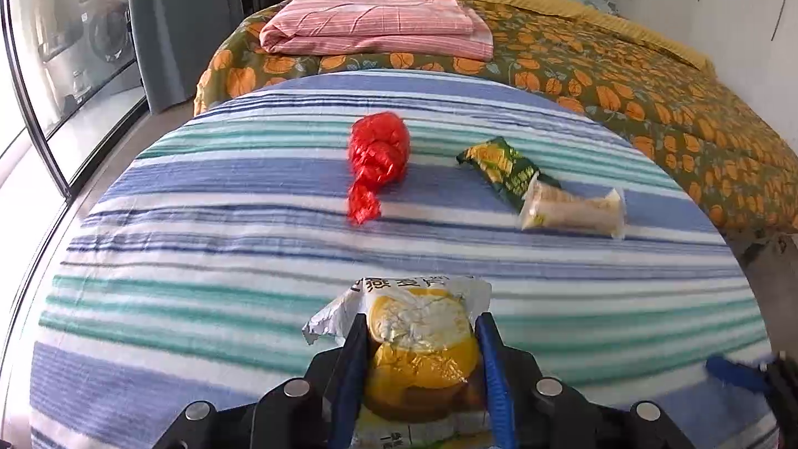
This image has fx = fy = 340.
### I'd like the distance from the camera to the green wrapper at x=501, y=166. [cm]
27.2 centimeters

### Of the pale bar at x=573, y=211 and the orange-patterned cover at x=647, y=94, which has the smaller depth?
the pale bar

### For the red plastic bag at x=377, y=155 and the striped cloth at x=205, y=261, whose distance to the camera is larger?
the red plastic bag

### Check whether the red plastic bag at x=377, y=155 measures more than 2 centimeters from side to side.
yes

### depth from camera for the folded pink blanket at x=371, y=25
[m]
0.409 meters

